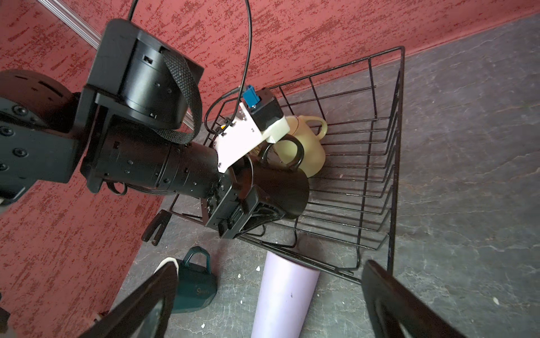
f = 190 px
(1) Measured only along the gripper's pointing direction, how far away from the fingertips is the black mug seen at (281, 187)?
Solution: Along where the gripper points, the separation between its tips and the black mug seen at (281, 187) is 15.2cm.
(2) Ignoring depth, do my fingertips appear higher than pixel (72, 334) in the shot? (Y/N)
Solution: Y.
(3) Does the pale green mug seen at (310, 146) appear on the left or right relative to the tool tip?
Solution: To grasp the pale green mug seen at (310, 146), the jaws have to slide right.
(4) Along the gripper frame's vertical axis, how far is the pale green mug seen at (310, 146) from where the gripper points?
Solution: The TCP, moving up or down in the end effector's frame to center on the pale green mug seen at (310, 146), needs to go 3.7cm down.
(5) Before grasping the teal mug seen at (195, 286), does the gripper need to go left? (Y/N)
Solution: Y
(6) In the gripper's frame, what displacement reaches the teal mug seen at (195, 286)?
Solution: The hand-frame displacement from the fingertips to the teal mug seen at (195, 286) is 13.6cm left, 26.4cm down and 16.2cm forward.
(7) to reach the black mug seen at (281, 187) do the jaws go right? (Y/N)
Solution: Y
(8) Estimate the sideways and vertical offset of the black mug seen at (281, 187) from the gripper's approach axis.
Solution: To line the gripper up with the black mug seen at (281, 187) in its own frame, it should move 1.9cm right and 4.9cm down.
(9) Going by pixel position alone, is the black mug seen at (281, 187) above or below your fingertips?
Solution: The black mug seen at (281, 187) appears above the fingertips in the photo.
